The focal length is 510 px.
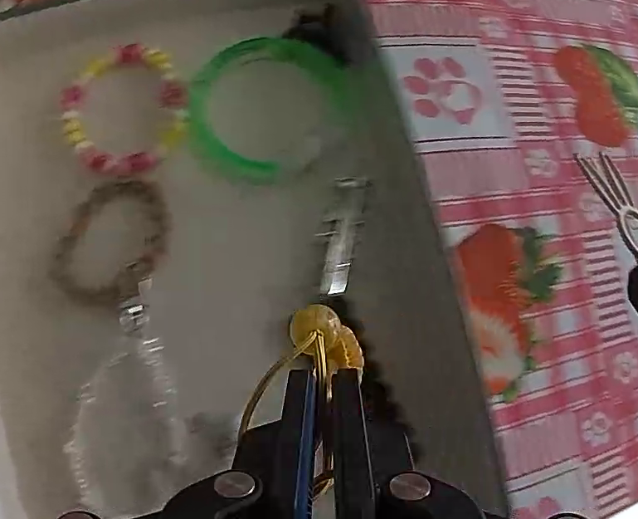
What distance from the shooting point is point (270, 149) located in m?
0.23

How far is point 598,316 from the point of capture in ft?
0.82

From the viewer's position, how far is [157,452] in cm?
19.6

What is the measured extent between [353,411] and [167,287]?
13.3 cm

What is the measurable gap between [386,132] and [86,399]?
179 millimetres

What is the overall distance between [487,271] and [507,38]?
15.2 cm

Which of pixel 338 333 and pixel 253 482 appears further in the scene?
pixel 338 333

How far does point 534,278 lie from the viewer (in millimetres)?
248

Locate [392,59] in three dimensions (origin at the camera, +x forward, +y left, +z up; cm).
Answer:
(26.5, -4.0, 11.0)

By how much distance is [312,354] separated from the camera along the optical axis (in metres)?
0.13

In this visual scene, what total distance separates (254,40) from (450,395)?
0.628ft

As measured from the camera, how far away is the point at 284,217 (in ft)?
0.75

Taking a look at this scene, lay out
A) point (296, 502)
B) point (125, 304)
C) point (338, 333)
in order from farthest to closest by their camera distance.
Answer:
point (125, 304) > point (338, 333) > point (296, 502)

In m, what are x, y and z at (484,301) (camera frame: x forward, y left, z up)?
(0.241, -0.081, -0.020)

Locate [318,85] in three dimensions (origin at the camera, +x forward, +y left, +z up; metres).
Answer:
(0.247, 0.001, 0.087)

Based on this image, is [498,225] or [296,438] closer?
[296,438]

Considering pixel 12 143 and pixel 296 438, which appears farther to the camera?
pixel 12 143

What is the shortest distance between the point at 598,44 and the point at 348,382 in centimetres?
31.9

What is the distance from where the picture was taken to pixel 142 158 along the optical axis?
0.719ft

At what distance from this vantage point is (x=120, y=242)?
21.4cm

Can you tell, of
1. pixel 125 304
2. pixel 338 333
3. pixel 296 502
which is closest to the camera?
pixel 296 502

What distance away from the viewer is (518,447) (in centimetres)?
22.8

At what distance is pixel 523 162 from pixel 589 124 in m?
0.07
